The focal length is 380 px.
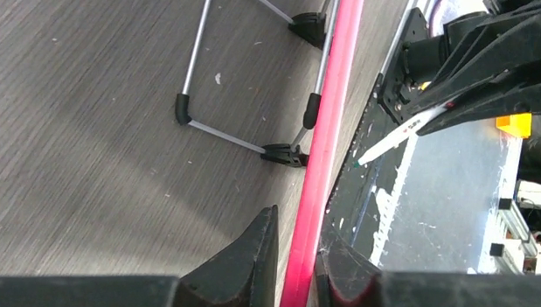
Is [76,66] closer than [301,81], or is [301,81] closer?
[76,66]

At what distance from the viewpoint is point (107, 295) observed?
1.33 inches

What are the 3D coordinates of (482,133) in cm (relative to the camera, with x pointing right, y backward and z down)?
(44.9, -77.2, -4.3)

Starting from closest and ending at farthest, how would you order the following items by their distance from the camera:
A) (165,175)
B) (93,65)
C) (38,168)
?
(38,168) < (93,65) < (165,175)

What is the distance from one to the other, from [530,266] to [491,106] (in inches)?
37.08

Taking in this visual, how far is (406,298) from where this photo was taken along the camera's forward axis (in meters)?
0.03

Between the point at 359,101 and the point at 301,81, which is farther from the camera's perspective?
the point at 359,101

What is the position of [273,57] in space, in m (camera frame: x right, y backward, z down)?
(0.004, -0.403, -0.101)

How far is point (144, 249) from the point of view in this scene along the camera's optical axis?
30.2 cm

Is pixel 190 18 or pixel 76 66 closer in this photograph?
pixel 76 66

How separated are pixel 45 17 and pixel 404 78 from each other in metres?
0.46

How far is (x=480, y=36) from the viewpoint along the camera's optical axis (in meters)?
0.25

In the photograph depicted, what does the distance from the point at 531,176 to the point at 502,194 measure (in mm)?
2821

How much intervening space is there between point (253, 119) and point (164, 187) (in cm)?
11.4

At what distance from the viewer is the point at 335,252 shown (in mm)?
96

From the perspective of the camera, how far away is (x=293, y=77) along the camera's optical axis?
0.42 metres

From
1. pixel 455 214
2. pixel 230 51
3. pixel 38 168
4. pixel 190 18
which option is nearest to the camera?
pixel 38 168

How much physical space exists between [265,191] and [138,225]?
0.429ft

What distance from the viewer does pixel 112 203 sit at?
0.949 feet

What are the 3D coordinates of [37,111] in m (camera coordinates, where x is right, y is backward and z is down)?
(-0.155, -0.263, -0.028)

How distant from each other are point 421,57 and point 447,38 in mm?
41

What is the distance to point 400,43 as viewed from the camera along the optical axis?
0.56 meters

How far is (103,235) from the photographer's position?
0.28 metres
